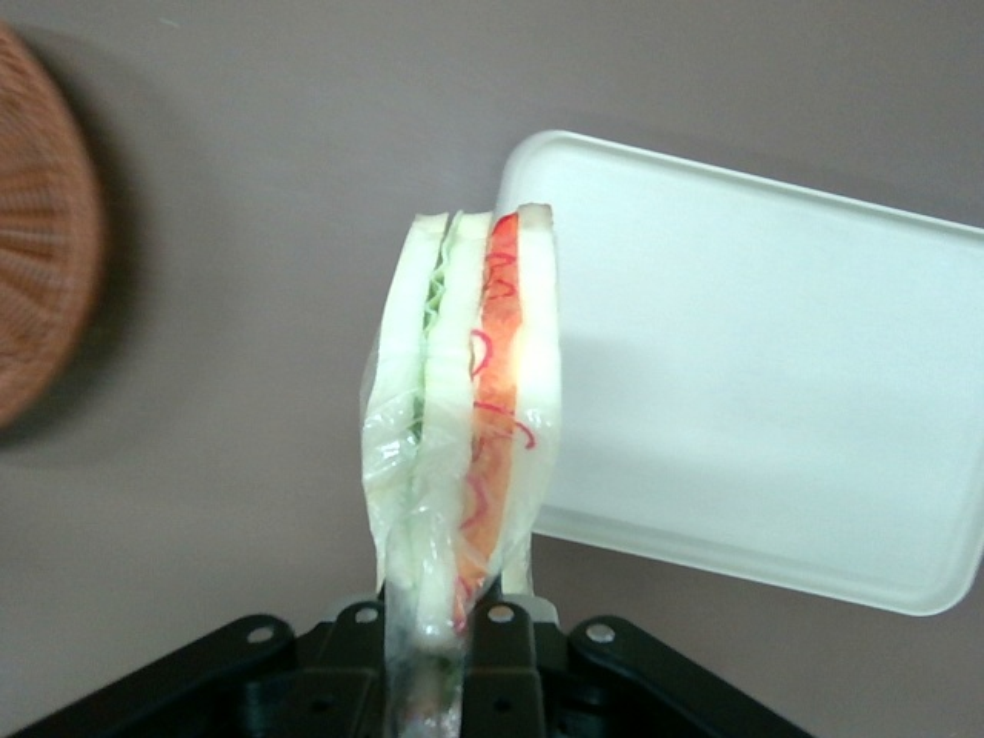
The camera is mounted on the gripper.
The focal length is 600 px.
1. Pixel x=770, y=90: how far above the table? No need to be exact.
approximately 0 mm
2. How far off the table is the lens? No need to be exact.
approximately 406 mm
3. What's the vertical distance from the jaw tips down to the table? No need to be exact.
approximately 251 mm
